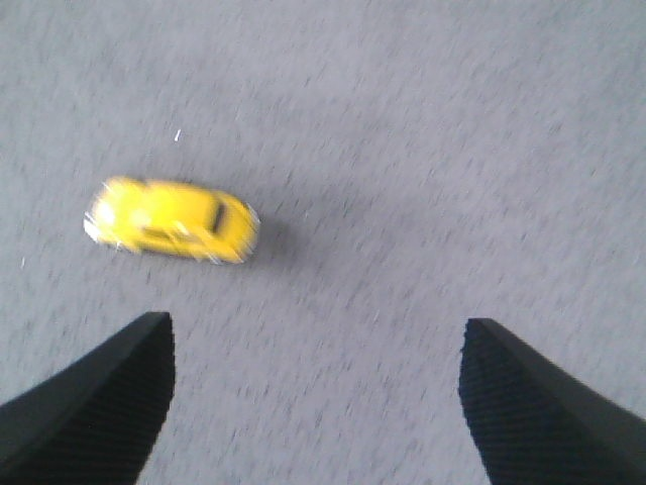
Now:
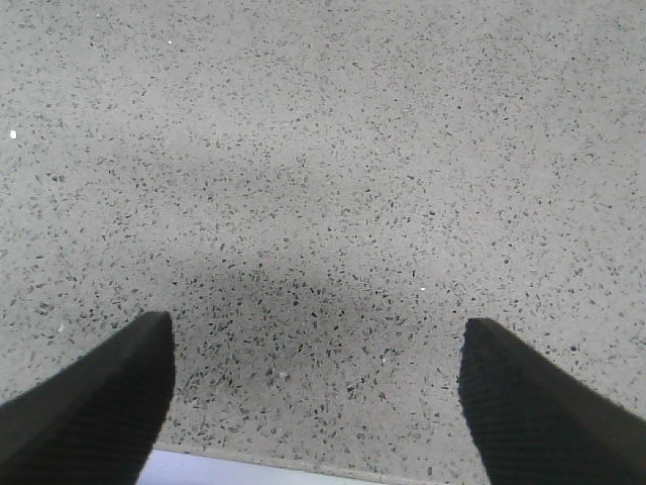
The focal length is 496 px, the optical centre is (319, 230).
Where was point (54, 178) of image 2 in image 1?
hidden
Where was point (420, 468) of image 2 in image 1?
out of view
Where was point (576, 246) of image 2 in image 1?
out of view
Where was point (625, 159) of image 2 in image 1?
hidden
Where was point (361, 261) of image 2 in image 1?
out of view
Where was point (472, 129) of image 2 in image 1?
hidden
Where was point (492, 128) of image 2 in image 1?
hidden
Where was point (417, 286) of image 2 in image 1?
out of view
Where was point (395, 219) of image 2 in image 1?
out of view
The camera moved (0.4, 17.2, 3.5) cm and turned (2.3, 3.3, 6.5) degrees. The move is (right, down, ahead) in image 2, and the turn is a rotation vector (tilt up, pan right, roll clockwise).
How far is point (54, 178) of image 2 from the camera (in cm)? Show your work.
Same point in image 1: hidden, so can't triangulate
Depth ≈ 26.0 cm
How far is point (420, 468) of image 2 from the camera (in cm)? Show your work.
Same point in image 1: out of view, so can't triangulate
Depth ≈ 21.8 cm
